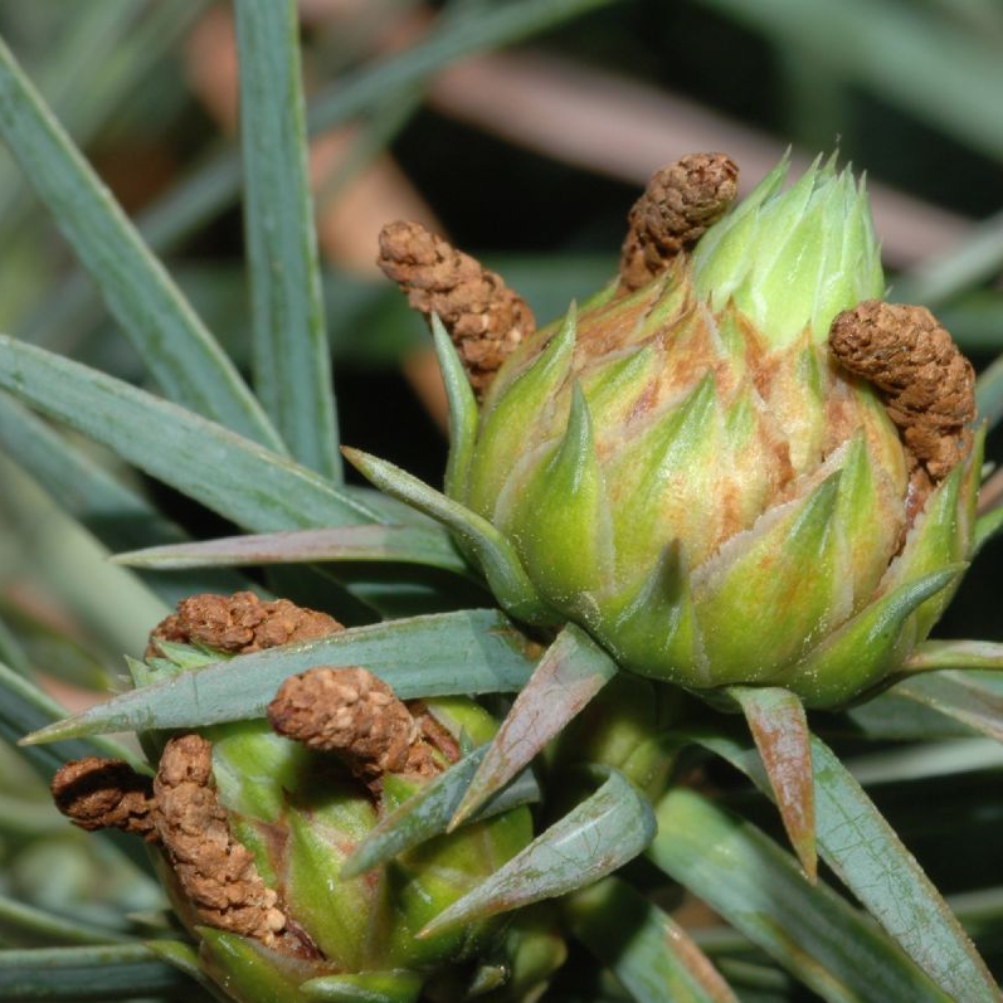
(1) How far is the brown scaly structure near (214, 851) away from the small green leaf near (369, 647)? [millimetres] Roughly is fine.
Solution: Roughly 11mm in a straight line.
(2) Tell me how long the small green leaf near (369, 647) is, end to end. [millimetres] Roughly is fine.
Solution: 22mm.
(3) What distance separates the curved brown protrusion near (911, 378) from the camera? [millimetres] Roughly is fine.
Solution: It's roughly 111mm from the lens.
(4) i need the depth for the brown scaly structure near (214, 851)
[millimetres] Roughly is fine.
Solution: 109mm.
